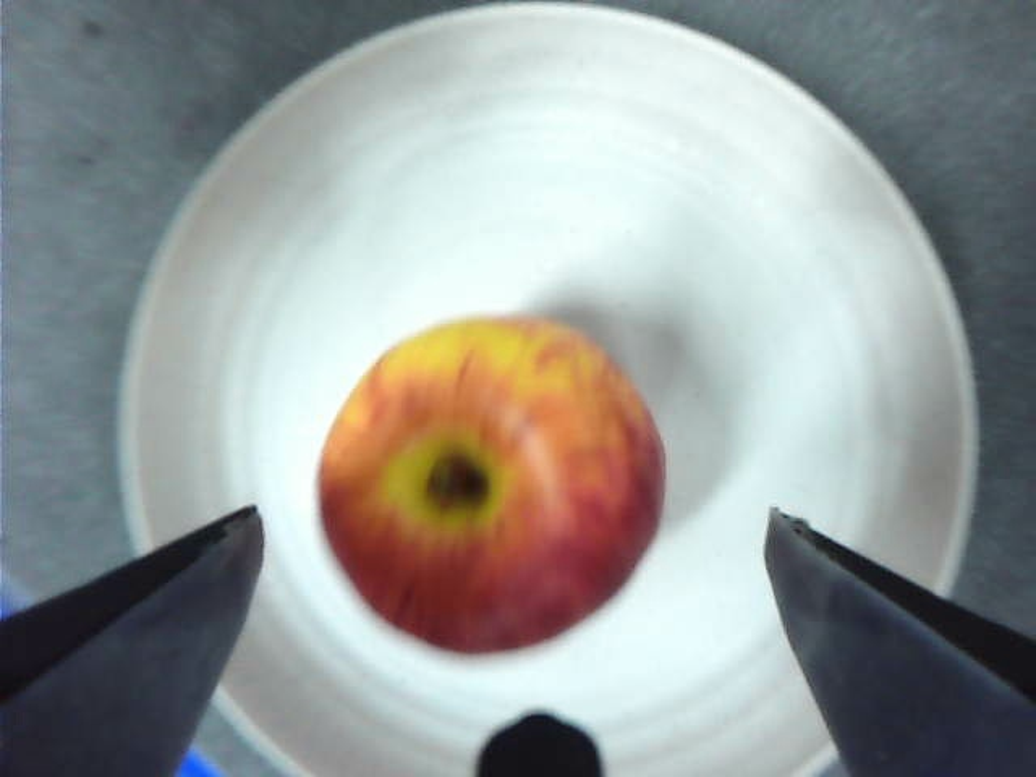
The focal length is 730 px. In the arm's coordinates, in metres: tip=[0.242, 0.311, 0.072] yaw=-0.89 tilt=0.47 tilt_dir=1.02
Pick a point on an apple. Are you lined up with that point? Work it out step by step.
Apple: pixel (491, 478)
Where the gripper would land: (530, 527)
Offset right in the image ≈ -0.007 m
Offset up in the image ≈ 0.009 m
Image right, in the arm's axes = (cos(yaw), sin(yaw)) = (cos(-0.89), sin(-0.89)) = (0.629, -0.777)
Image up, in the arm's axes = (-sin(yaw), cos(yaw)) = (0.777, 0.629)
Move = offset right × image right + offset up × image up = -0.007 × (0.629, -0.777) + 0.009 × (0.777, 0.629) = (0.003, 0.011) m
Goal = tip + move = (0.242, 0.311) + (0.003, 0.011) = (0.245, 0.322) m
Distance to move = √(0.003² + 0.011²) = 0.011 m
Lined up (within 0.02 m)? 0.011 < 0.02, so yes
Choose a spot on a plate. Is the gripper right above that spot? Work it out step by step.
Plate: pixel (594, 169)
Where the gripper would land: (530, 527)
Offset right in the image ≈ 0.007 m
Offset up in the image ≈ 0.087 m
Image right, in the arm's axes = (cos(yaw), sin(yaw)) = (cos(-0.89), sin(-0.89)) = (0.629, -0.777)
Image up, in the arm's axes = (-sin(yaw), cos(yaw)) = (0.777, 0.629)
Move = offset right × image right + offset up × image up = 0.007 × (0.629, -0.777) + 0.087 × (0.777, 0.629) = (0.072, 0.049) m
Goal = tip + move = (0.242, 0.311) + (0.072, 0.049) = (0.314, 0.360) m
Distance to move = √(0.072² + 0.049²) = 0.087 m
Lined up (within 0.02 m)? 0.087 ≥ 0.02, so no
